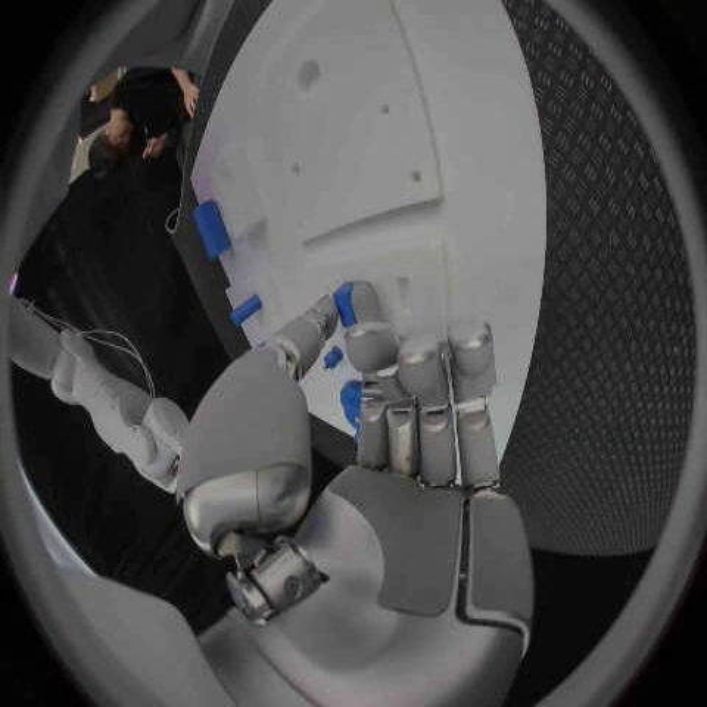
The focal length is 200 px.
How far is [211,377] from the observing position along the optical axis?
2.027 ft

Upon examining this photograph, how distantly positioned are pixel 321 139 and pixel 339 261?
66 mm

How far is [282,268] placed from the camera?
0.604 feet

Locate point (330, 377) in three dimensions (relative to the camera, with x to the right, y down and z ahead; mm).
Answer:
(-31, 23, 238)

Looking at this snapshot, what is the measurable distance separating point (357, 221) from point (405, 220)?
0.033m

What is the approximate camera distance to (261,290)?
20.9cm

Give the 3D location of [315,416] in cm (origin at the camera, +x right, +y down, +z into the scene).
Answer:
(-7.7, 9.5, 36.9)

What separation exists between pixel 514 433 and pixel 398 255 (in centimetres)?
14.4

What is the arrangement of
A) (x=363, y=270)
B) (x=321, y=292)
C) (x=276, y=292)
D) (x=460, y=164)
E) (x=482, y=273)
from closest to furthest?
(x=460, y=164) < (x=482, y=273) < (x=363, y=270) < (x=321, y=292) < (x=276, y=292)

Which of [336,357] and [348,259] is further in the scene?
[336,357]

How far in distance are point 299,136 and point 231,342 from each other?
1.581 ft

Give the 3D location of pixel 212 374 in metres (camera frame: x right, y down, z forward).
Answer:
(-0.523, 0.063, 0.620)

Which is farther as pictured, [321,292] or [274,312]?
[274,312]

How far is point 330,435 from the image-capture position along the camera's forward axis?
0.371 m

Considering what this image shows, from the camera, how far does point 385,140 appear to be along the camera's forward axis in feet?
0.255

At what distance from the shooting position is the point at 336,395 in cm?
25.5

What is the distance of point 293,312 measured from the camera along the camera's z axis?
207mm

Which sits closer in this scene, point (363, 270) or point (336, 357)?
point (363, 270)

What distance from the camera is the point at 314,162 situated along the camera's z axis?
104 mm

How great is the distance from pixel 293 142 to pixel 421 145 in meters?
0.087

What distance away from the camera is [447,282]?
10.2 cm

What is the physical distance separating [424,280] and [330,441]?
1.131 feet

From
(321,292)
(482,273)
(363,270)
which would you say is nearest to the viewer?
(482,273)
